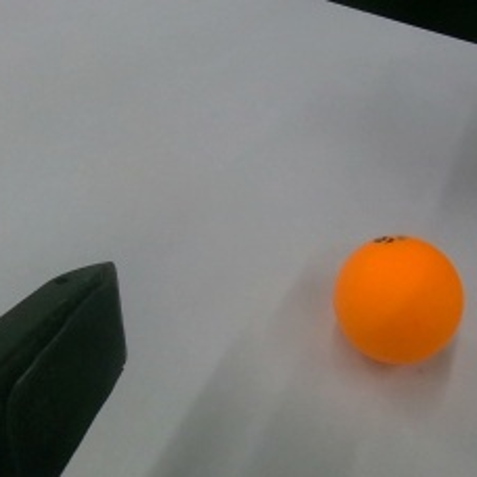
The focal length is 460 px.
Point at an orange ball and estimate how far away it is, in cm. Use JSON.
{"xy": [398, 285], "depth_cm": 13.0}
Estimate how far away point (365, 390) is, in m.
0.15
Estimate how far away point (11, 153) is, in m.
0.20
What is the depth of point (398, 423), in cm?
14.0
